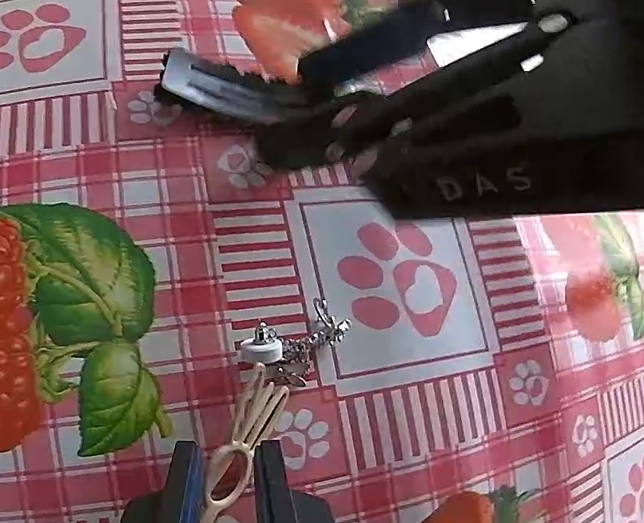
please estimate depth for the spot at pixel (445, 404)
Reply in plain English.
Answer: The spot at pixel (445, 404) is at a depth of 16.6 cm.
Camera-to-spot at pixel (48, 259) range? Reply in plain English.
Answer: In camera coordinates, the spot at pixel (48, 259) has a depth of 13.7 cm.
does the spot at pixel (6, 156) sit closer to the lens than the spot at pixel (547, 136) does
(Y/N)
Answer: N
